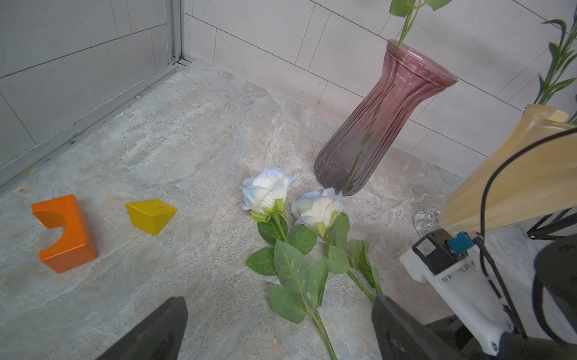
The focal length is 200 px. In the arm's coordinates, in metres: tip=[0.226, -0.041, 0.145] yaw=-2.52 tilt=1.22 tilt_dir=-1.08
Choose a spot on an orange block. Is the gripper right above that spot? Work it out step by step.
Orange block: at (66, 234)
Spot straight below the gripper: (233, 340)
Offset right in the picture ≈ -0.164 m
Offset up in the picture ≈ 0.066 m
Picture right, in the arm's axes = (cos(yaw), sin(yaw)) = (cos(-2.52), sin(-2.52)) = (-0.813, -0.582)
Picture up, in the arm's axes = (-sin(yaw), cos(yaw)) = (0.582, -0.813)
Move = offset right × picture right + offset up × picture up = -0.164 × (-0.813, -0.582) + 0.066 × (0.582, -0.813) = (0.172, 0.042) m
New position = tip + move = (0.226, -0.041) + (0.172, 0.042) = (0.398, 0.001) m
Length of the move = √(0.172² + 0.042²) = 0.177 m
Lined up (within 0.02 m)? 0.177 ≥ 0.02, so no
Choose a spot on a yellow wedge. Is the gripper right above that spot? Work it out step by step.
Yellow wedge: at (151, 215)
Spot straight below the gripper: (233, 340)
Offset right in the picture ≈ -0.103 m
Offset up in the picture ≈ 0.092 m
Picture right, in the arm's axes = (cos(yaw), sin(yaw)) = (cos(-2.52), sin(-2.52)) = (-0.813, -0.582)
Picture up, in the arm's axes = (-sin(yaw), cos(yaw)) = (0.582, -0.813)
Move = offset right × picture right + offset up × picture up = -0.103 × (-0.813, -0.582) + 0.092 × (0.582, -0.813) = (0.137, -0.015) m
New position = tip + move = (0.226, -0.041) + (0.137, -0.015) = (0.363, -0.056) m
Length of the move = √(0.137² + (-0.015)²) = 0.138 m
Lined up (within 0.02 m)? 0.138 ≥ 0.02, so no
